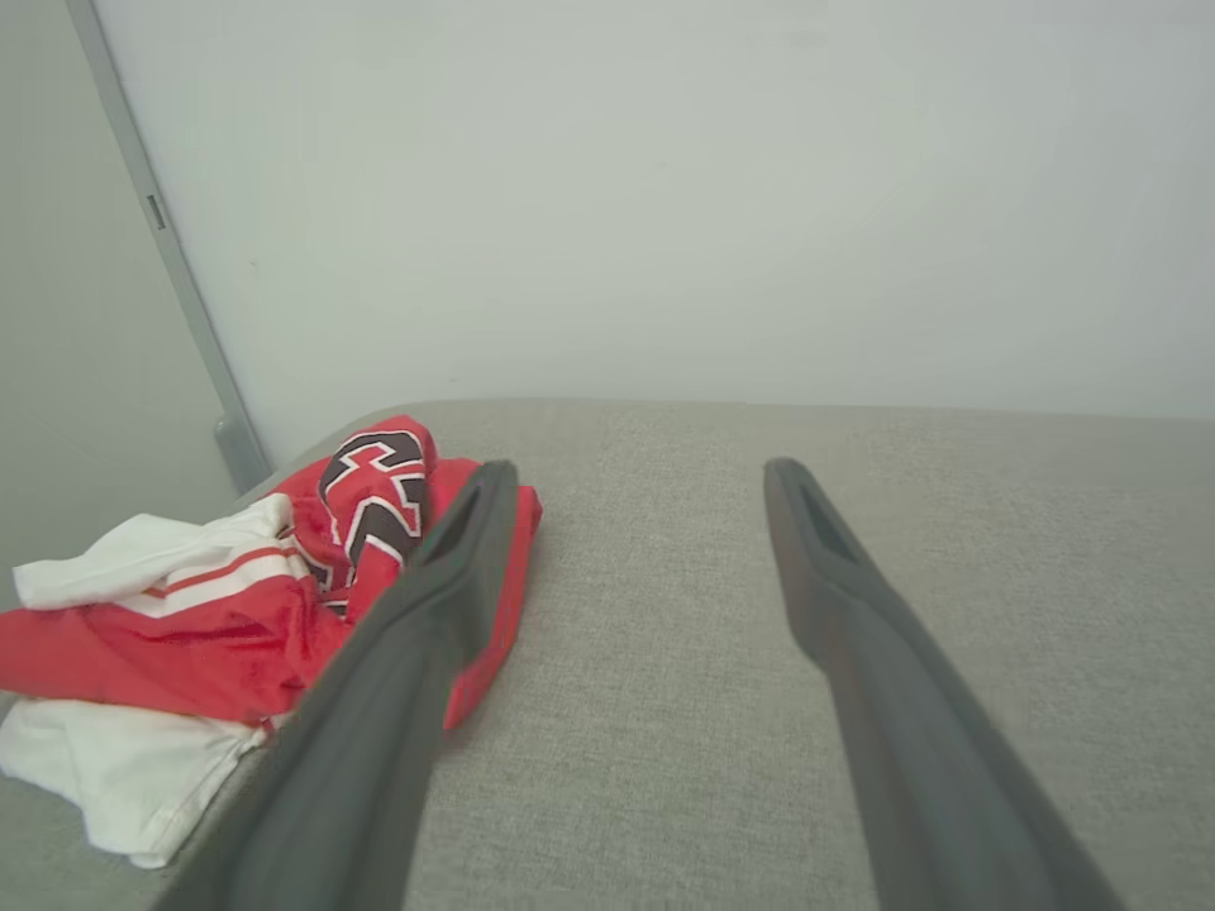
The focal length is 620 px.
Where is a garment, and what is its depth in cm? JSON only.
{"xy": [139, 763], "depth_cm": 21.4}
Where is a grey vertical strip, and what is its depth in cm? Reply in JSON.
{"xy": [236, 432], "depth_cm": 81.7}
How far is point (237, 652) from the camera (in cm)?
24.0
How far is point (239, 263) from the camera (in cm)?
72.4
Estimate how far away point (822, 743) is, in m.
0.219
